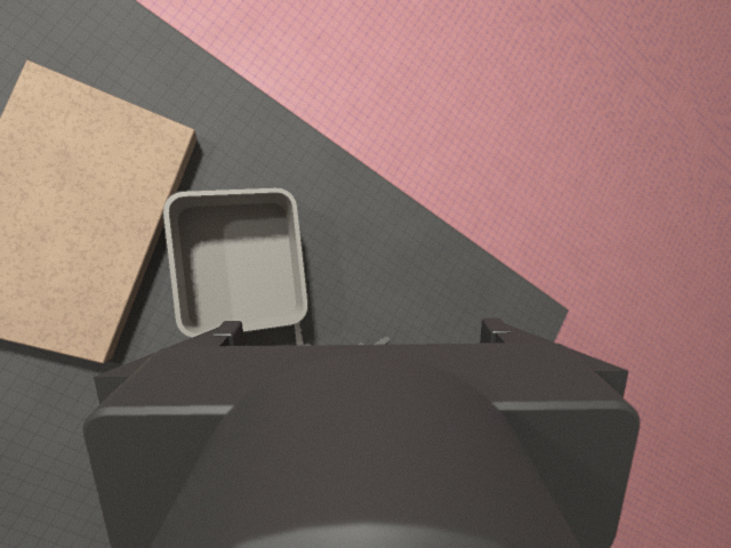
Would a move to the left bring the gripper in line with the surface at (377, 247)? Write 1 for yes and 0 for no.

0

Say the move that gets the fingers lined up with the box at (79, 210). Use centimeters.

left by 22.8cm, up by 3.3cm

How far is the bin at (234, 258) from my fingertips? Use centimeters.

around 24.0cm

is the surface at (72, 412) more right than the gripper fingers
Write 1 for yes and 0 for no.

0

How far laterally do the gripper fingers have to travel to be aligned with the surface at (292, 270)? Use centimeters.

left by 6.7cm

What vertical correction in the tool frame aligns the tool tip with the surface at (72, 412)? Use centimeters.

down by 13.4cm

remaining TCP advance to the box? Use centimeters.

around 16.6cm

